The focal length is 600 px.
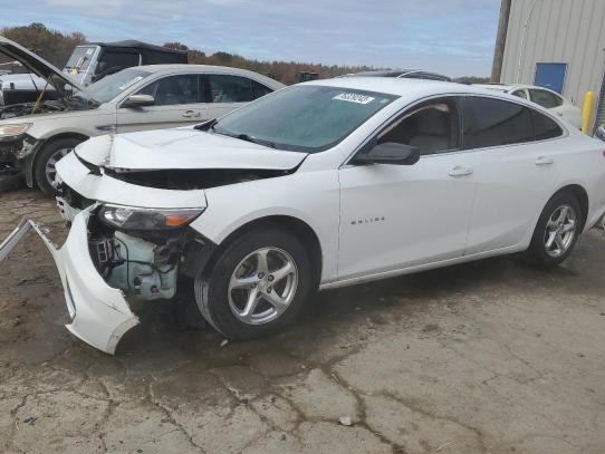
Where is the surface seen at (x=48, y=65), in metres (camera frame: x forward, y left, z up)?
(6.90, 2.97, 1.89)

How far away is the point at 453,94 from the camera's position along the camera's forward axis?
448cm

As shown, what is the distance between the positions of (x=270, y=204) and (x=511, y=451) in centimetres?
175

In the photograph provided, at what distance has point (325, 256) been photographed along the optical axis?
3.76 metres

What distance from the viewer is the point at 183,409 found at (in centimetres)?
296

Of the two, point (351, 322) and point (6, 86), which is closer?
point (351, 322)

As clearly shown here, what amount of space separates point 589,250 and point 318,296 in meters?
3.36

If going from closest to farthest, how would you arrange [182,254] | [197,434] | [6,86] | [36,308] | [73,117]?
[197,434] < [182,254] < [36,308] < [73,117] < [6,86]

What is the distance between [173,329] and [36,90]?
7.07m

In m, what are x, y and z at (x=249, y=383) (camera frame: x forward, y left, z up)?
(3.24, 0.29, -0.84)

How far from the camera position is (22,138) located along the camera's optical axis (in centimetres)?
676

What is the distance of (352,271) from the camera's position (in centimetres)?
393

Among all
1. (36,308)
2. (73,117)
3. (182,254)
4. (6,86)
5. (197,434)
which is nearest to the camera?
(197,434)

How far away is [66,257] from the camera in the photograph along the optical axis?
3391 mm

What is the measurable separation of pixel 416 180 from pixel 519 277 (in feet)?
5.83

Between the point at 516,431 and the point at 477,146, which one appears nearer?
the point at 516,431

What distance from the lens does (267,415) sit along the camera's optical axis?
9.72ft

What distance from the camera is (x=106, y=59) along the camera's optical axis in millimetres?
11921

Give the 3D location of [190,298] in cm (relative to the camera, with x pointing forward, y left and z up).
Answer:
(365, 69, -44)

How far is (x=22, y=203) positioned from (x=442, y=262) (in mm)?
4861

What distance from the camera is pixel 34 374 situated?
10.5 ft

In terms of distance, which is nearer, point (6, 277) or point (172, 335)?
point (172, 335)

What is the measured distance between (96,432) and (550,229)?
13.5ft
